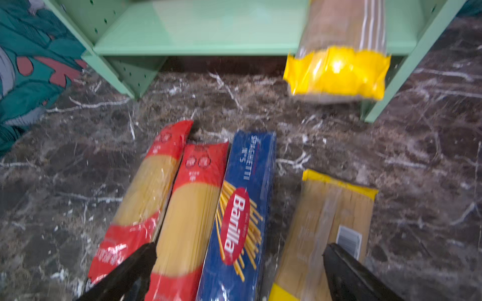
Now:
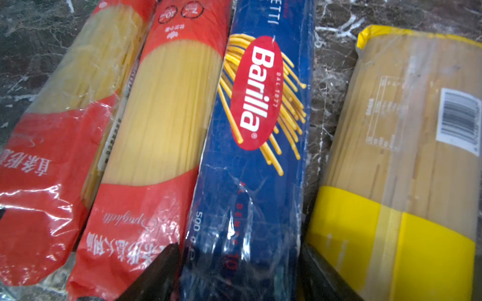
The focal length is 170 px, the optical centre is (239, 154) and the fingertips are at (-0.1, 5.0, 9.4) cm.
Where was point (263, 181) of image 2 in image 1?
[234, 284]
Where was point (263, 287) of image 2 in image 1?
out of view
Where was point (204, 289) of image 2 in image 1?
out of view
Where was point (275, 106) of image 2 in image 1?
[243, 236]
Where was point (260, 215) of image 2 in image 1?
out of view
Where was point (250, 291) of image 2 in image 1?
out of view
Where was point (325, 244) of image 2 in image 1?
out of view
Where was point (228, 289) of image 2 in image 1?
out of view
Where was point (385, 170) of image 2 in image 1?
[304, 277]
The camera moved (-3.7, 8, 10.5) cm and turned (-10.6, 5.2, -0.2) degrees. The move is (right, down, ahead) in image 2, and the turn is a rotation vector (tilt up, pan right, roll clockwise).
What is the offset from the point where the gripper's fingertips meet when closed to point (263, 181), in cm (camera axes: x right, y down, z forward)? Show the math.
In image 1: (234, 284)
Lens distortion: small, but non-square pixels can throw off triangulation
Estimated depth ~ 9.2 cm
Right of the camera = (x - centre x) * depth / focal length = (263 - 239) * 9.2 / 170 = 1.3 cm
Down from the camera = (y - centre y) * depth / focal length = (181 - 154) * 9.2 / 170 = 1.5 cm
Offset = (right, down, depth) - fingertips = (1.3, 1.5, 9.2) - (-0.1, 5.0, 9.4) = (1.4, -3.5, -0.2) cm
Between the fingers? no
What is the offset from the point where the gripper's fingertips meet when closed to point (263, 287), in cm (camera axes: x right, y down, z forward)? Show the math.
In image 1: out of view, so can't triangulate
Estimated depth ~ 8.0 cm
Right of the camera ~ 1.2 cm
Down from the camera ~ 5.9 cm
Offset = (right, down, depth) - fingertips = (1.2, 5.9, 8.0) - (-0.1, 5.0, 9.4) = (1.3, 0.9, -1.4) cm
Between the fingers? yes
